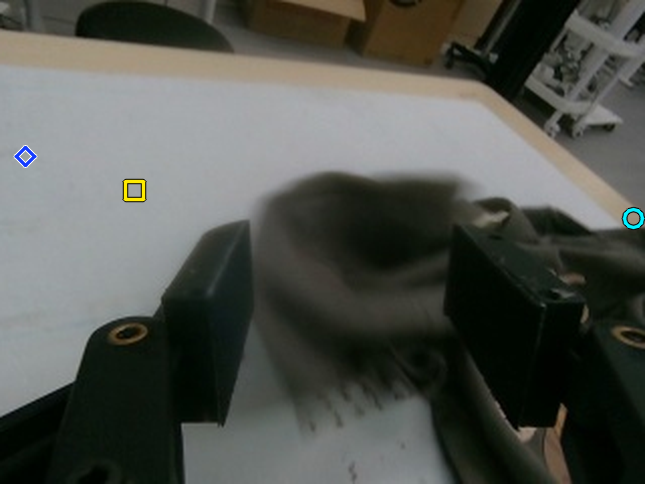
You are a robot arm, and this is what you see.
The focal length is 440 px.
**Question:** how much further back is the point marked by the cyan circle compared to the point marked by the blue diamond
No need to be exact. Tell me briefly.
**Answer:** Just about 25 centimeters.

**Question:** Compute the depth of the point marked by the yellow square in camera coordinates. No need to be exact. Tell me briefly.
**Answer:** 24 centimeters, roughly.

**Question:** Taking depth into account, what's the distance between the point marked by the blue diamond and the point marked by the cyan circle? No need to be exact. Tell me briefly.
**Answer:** About 55 centimeters.

